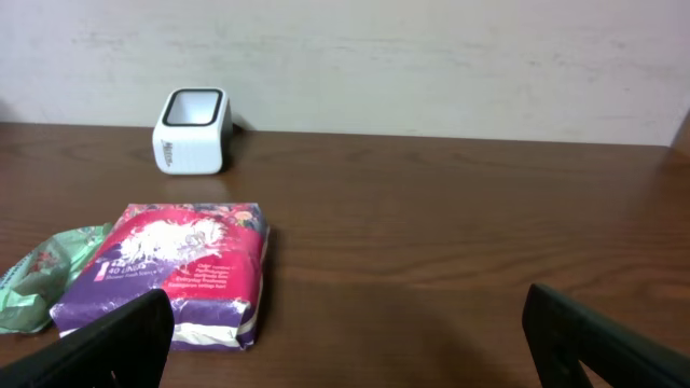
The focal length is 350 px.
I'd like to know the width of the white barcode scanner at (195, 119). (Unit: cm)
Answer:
Around 8.8cm.
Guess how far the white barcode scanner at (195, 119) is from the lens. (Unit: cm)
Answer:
Around 47.2cm.
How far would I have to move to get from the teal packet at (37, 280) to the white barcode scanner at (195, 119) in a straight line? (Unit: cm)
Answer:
Around 27.4cm.
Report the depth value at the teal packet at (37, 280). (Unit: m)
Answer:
Around 0.254m.
